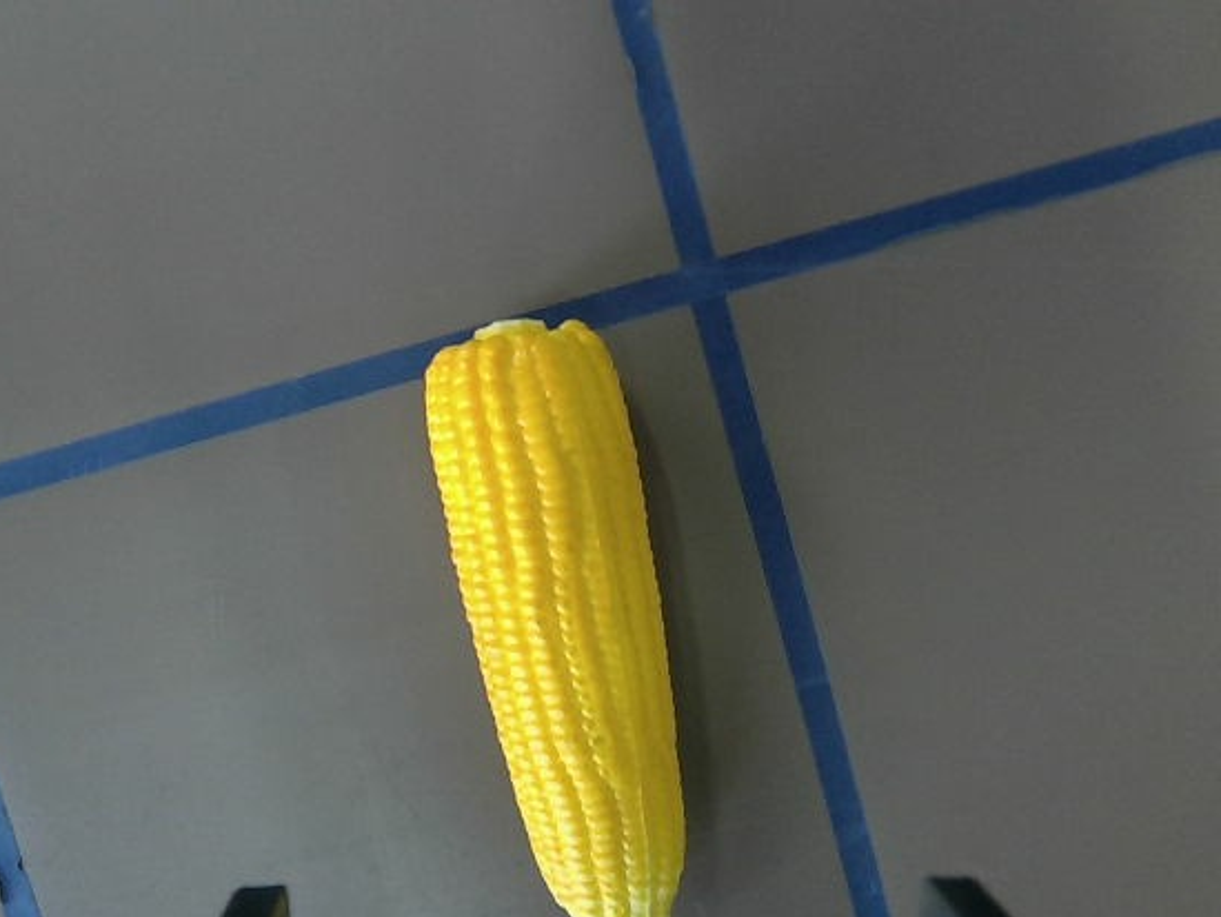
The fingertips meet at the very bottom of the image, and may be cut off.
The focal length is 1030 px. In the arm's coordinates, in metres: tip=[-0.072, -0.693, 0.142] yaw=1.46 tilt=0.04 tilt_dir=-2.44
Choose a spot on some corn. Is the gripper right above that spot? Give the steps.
Corn: pixel (567, 645)
Going straight down, the gripper lands at: (578, 743)
Error right in the picture ≈ -0.003 m
Error up in the picture ≈ 0.025 m
Picture right, in the arm's axes = (cos(yaw), sin(yaw)) = (cos(1.46), sin(1.46)) = (0.111, 0.994)
Picture up, in the arm's axes = (-sin(yaw), cos(yaw)) = (-0.994, 0.111)
Move = error right · picture right + error up · picture up = -0.003 · (0.111, 0.994) + 0.025 · (-0.994, 0.111) = (-0.025, 0.000) m
Goal = tip + move = (-0.072, -0.693) + (-0.025, 0.000) = (-0.097, -0.693) m
Length of the move = √((-0.025)² + 0.000²) = 0.025 m
Lined up (within 0.02 m)? 0.025 ≥ 0.02, so no
